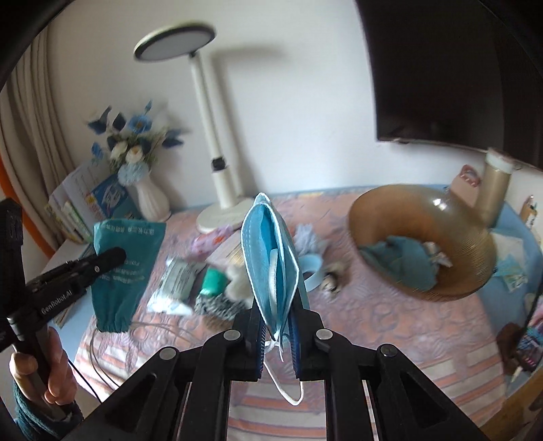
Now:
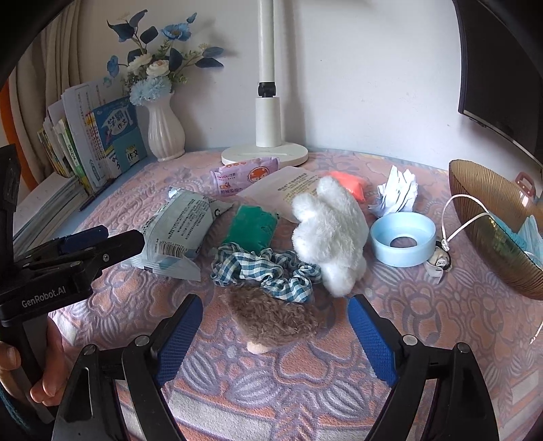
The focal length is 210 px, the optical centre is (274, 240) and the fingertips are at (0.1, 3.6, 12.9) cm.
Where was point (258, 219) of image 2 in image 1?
[216, 278]
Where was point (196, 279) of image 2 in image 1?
[190, 314]
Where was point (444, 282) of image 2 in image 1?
[338, 297]
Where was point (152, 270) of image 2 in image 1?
[166, 312]
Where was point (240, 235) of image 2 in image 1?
[207, 289]
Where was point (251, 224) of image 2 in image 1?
[212, 281]
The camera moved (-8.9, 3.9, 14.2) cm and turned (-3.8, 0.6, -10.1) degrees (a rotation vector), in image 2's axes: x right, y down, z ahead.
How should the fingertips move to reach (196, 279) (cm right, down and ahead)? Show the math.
Same point in image 1: (190, 314)
Lens distortion: too large to triangulate
Depth ≈ 16.6 cm
Right of the camera ≈ -6.5 cm
Down from the camera ≈ 3.3 cm
From the fingertips = (right, down, depth) - fingertips = (-6.5, 3.3, 16.6) - (0.1, 3.6, 12.9) = (-6.6, -0.3, 3.7) cm
Between the fingers? no
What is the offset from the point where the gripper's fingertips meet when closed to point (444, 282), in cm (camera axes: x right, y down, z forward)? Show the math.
Same point in image 1: (338, 297)
Lens distortion: too large to triangulate
Depth ≈ 15.1 cm
Right of the camera ≈ 16.6 cm
Down from the camera ≈ 4.1 cm
From the fingertips = (right, down, depth) - fingertips = (16.6, 4.1, 15.1) - (0.1, 3.6, 12.9) = (16.5, 0.5, 2.2) cm
Between the fingers? no
